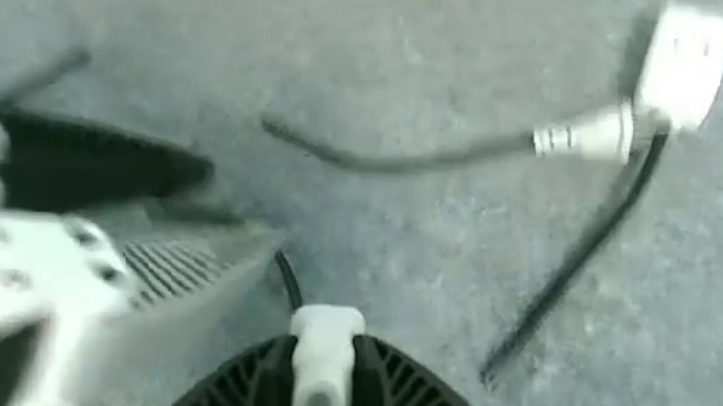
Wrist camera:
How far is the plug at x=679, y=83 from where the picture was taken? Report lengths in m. 0.258m
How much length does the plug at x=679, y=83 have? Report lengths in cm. 5.2cm
